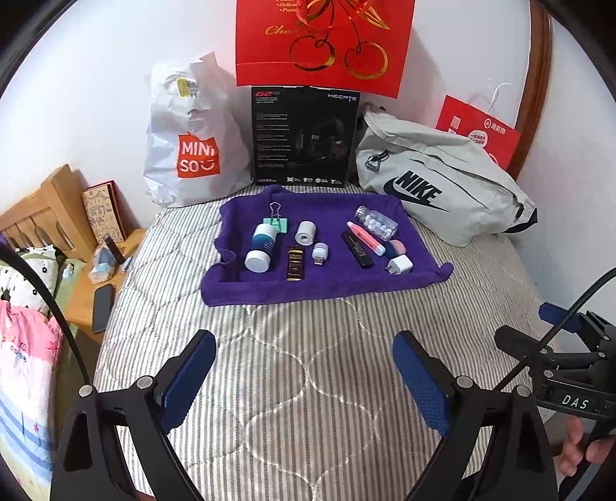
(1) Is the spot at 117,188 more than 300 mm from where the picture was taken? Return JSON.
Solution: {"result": true}
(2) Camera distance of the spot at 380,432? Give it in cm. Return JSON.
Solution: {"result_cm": 21.9}
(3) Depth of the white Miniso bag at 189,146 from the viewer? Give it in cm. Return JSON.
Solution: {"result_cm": 34.8}
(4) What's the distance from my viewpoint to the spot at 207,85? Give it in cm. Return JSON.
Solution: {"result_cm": 26.7}
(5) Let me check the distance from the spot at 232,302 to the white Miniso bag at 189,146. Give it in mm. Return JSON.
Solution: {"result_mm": 288}
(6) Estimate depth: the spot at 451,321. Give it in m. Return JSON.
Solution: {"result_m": 0.318}
